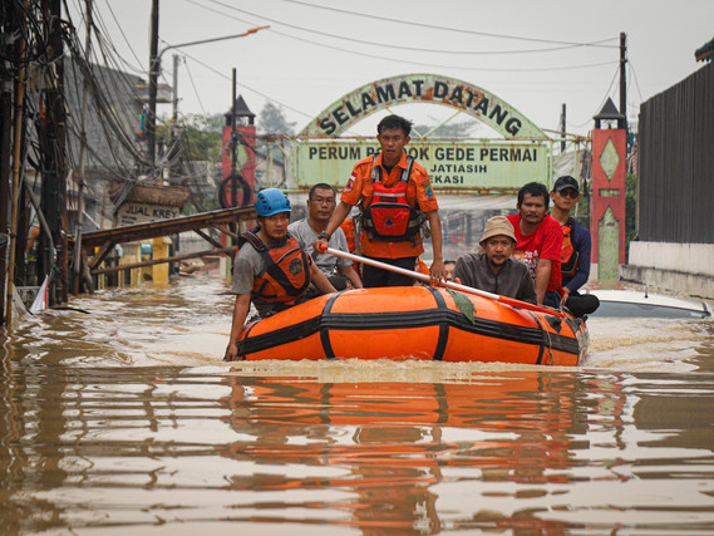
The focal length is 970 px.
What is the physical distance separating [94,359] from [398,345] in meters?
2.51

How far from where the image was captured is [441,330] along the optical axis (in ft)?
22.9

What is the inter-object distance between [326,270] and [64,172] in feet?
25.7

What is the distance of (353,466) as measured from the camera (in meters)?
3.46

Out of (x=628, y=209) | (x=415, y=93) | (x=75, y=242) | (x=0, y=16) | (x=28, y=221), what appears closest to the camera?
(x=0, y=16)

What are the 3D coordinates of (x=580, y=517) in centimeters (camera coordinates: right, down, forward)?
(66, 73, 286)

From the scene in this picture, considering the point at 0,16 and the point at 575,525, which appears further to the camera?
the point at 0,16

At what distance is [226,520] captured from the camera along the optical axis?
9.23 feet

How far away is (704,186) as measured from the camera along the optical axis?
19570mm

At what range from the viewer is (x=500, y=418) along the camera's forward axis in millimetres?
4561

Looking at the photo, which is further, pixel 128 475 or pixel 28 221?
pixel 28 221

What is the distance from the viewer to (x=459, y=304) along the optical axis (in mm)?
7077

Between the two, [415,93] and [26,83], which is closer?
[26,83]

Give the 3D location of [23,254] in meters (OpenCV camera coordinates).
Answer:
(-4.57, -0.19, 13.27)

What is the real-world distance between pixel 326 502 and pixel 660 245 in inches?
873

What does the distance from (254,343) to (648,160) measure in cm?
2090

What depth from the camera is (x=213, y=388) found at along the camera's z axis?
562cm

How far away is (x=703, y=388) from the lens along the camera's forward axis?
5.83 m

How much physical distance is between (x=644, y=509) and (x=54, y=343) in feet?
23.4

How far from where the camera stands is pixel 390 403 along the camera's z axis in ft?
16.4

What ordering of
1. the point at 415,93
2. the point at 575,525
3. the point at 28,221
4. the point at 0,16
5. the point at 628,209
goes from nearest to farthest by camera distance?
1. the point at 575,525
2. the point at 0,16
3. the point at 28,221
4. the point at 415,93
5. the point at 628,209

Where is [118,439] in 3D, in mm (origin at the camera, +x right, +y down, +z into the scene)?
(-968, 698, 3936)

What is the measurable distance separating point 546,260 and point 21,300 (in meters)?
7.78
